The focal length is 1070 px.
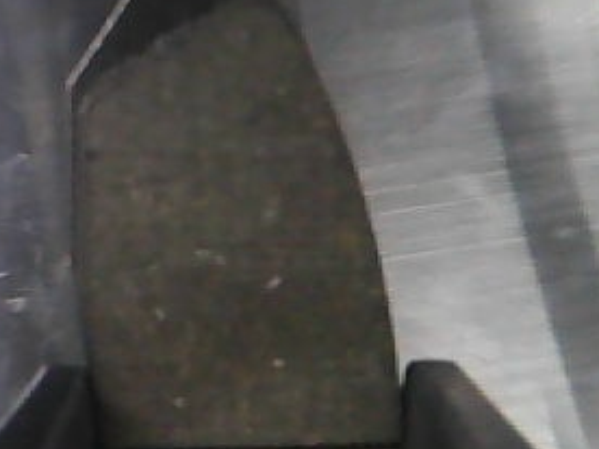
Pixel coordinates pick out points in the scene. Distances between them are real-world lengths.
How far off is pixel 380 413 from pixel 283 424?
0.035 ft

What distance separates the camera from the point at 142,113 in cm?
11.2

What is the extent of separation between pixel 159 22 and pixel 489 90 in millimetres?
83

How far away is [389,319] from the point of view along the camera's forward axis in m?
0.117

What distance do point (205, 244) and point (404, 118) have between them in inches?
2.86

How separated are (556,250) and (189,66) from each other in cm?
9.3

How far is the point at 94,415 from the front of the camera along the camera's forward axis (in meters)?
0.110

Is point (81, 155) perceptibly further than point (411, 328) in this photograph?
No

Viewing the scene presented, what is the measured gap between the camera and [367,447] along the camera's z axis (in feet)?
0.382

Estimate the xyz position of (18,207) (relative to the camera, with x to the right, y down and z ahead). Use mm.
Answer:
(-47, -3, 176)

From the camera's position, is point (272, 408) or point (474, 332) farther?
point (474, 332)

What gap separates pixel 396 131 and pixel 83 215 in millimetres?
78

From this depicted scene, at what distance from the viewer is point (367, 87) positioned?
177 millimetres

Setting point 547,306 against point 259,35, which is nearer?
point 259,35

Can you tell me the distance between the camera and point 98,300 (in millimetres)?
114

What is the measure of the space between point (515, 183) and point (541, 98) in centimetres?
1.5

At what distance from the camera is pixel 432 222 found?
0.181m

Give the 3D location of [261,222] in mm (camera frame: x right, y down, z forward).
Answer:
(-4, 0, 114)

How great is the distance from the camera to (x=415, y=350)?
0.600 ft

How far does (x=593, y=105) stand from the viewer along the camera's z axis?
18.4 cm

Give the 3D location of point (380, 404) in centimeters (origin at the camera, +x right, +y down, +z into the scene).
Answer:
(0.9, 1.9, 11.7)
